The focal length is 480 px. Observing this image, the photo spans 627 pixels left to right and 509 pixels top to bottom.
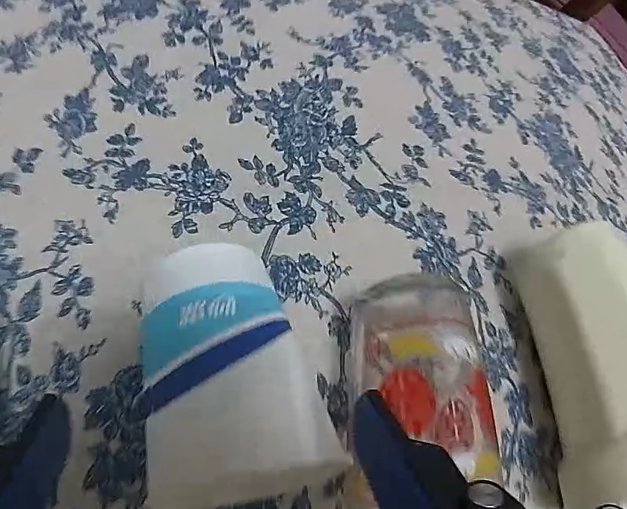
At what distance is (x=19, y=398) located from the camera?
166 mm

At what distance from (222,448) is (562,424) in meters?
0.174

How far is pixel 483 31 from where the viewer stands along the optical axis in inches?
17.51

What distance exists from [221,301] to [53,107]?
17.9 centimetres

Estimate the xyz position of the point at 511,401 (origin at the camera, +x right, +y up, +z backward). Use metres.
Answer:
(0.110, -0.077, -0.238)

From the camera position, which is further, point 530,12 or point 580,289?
point 530,12

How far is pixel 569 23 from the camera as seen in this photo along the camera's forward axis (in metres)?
0.574

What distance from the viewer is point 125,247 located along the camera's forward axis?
215mm

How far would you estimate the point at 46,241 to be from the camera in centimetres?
20.4

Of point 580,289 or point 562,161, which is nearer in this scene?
point 580,289

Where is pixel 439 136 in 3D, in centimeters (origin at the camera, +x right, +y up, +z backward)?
(9.1, 8.1, -32.5)

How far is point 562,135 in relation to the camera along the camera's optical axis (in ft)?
1.277

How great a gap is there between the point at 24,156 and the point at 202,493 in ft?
0.654

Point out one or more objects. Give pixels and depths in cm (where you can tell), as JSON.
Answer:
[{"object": "printed glass", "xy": [438, 377]}, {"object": "blue band", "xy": [216, 365]}, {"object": "floral tablecloth", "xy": [214, 119], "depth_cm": 27.2}, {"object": "tumbler", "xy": [606, 362], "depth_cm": 19.2}]

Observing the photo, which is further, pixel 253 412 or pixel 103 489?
pixel 103 489

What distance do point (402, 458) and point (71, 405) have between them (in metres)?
0.145

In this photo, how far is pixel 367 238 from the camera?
10.23 inches

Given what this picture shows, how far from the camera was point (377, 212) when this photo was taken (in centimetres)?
27.1
